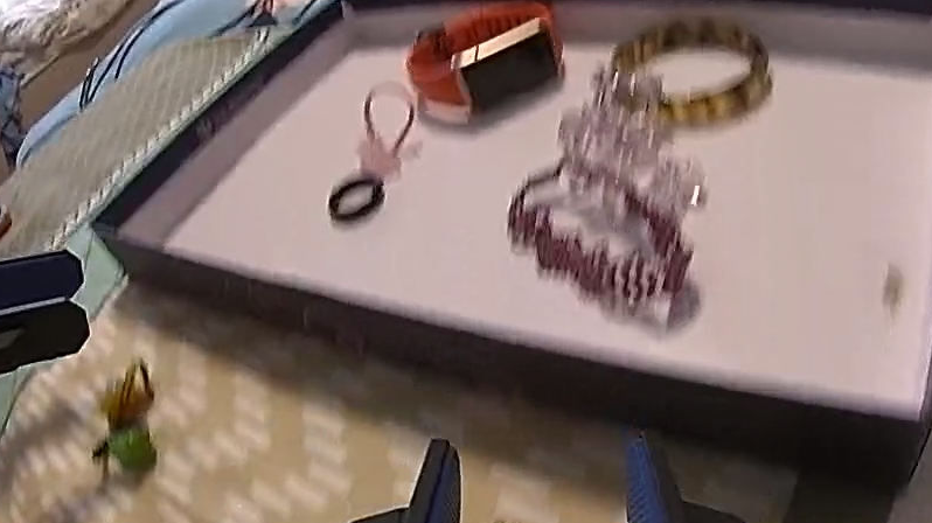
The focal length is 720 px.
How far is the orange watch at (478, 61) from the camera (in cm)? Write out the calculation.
True size ≈ 6.1 cm
Endpoints: (416, 91), (554, 26)
Size in the image = √((554 − 416)² + (91 − 26)²) = 153 px
Depth = focal length × true size ÷ size in the image = 720 × 6.1 ÷ 153 = 28.7 cm
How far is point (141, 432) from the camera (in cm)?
20.0
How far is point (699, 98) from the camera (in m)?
0.240
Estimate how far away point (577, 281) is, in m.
0.208
